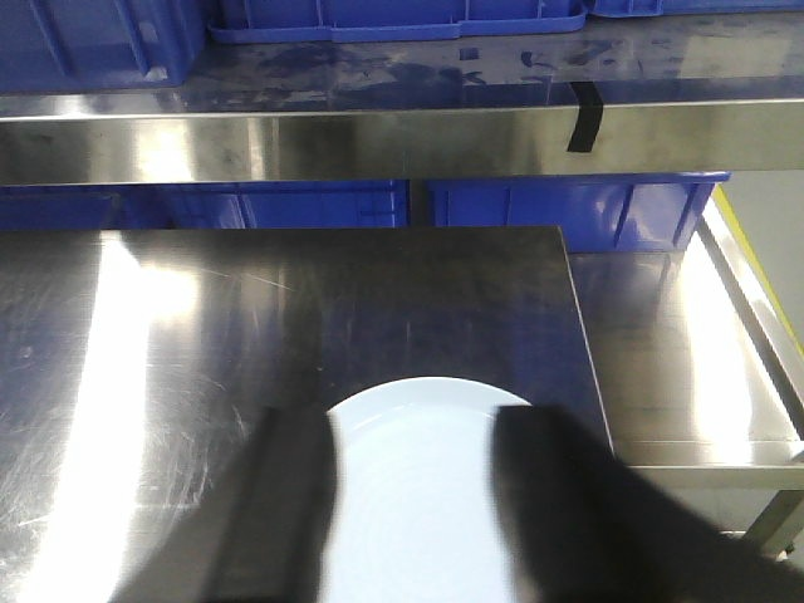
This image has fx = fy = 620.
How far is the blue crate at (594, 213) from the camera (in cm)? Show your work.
Actual size ≈ 44.1 cm
Endpoints: (433, 217), (701, 211)
Size in pixels = √((701 - 433)² + (217 - 211)²) = 268 px
Depth = focal length · actual size / size in pixels = 620 · 44.1 / 268 = 102.0 cm
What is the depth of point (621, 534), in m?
0.078
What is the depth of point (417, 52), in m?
0.552
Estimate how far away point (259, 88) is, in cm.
49.1
